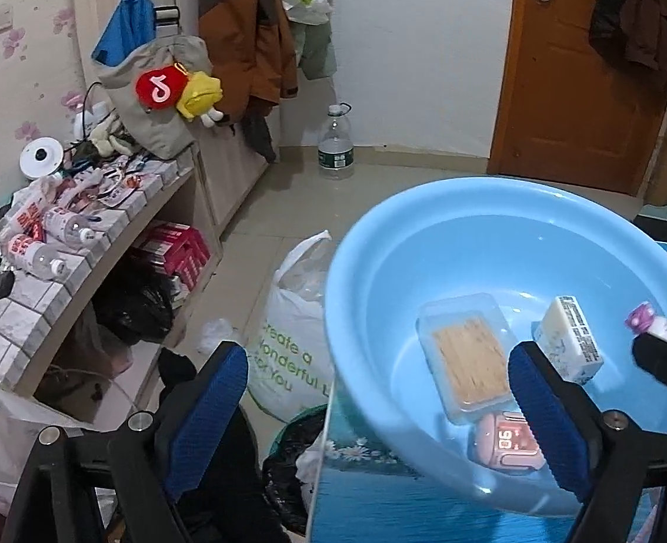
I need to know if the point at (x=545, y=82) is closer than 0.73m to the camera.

no

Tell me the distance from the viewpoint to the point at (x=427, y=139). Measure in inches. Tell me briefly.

Relative to the camera, the point at (x=427, y=139) sits at a depth of 60.0in.

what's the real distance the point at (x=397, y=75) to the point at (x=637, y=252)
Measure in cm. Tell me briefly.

A string stretched from the point at (x=397, y=75) to the point at (x=637, y=252) would measure 139.3cm.

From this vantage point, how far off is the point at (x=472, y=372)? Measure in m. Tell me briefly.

From where the picture was taken, the point at (x=472, y=372) is about 0.231m away.

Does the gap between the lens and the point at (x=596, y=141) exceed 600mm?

yes

